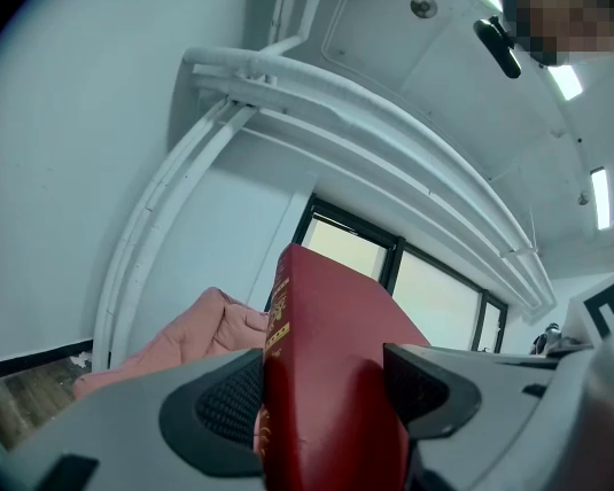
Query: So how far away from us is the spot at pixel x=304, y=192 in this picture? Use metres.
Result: 1.11 metres or so.
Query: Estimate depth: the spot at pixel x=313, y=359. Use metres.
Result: It's about 0.09 metres away.
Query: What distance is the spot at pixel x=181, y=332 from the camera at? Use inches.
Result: 21 inches.
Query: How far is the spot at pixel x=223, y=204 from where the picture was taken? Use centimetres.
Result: That's 101 centimetres.
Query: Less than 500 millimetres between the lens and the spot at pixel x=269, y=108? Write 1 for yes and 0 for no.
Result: 0
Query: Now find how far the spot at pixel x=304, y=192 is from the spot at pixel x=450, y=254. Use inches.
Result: Just about 56 inches.
